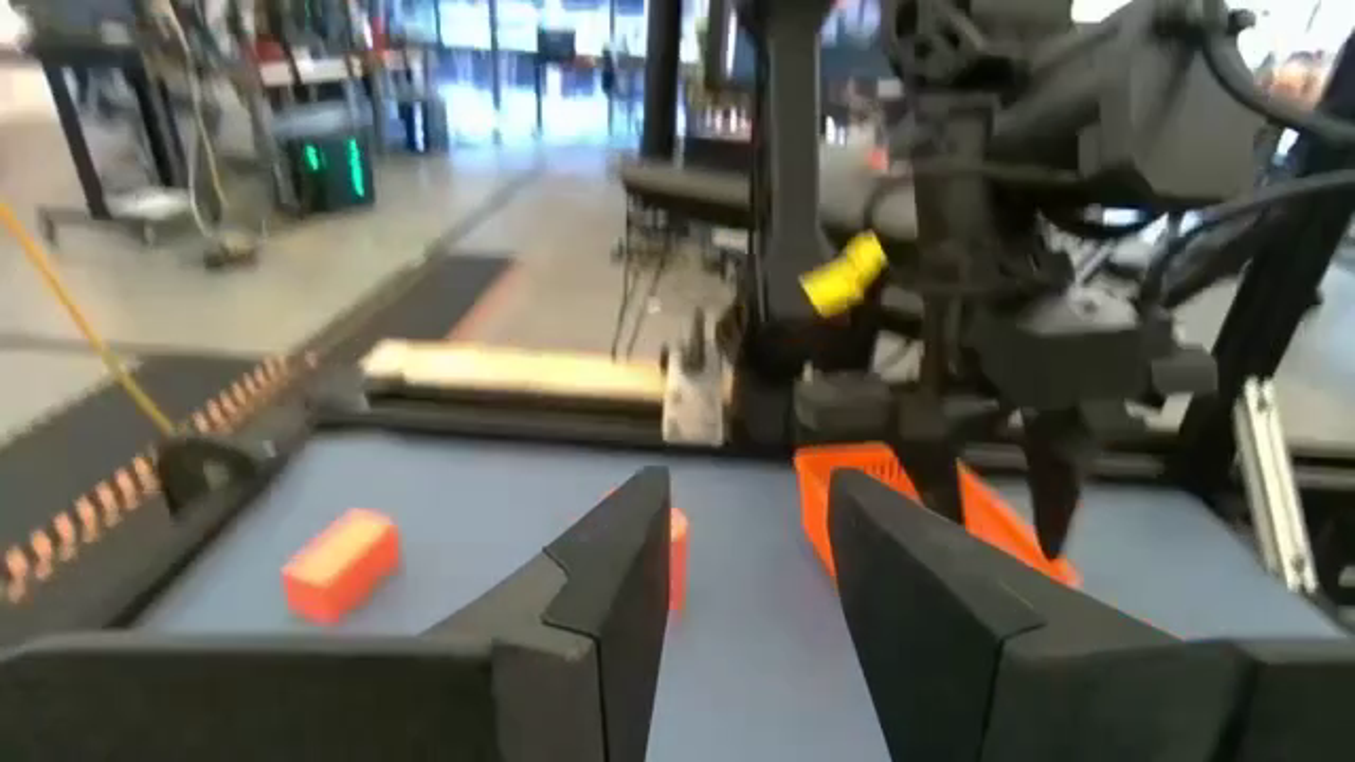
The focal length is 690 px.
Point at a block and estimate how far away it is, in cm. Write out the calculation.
Position in the image: (335, 572)
Opposite edges: (313, 537), (370, 594)
Size in pixels = sqrt((370 - 313)^2 + (594 - 537)^2) = 81 px
True size: about 4.7 cm
Depth = focal length * true size / size in pixels = 690 * 4.7 / 81 = 40.0 cm
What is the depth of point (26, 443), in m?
1.993
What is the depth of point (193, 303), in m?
3.033
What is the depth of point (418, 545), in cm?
44.8
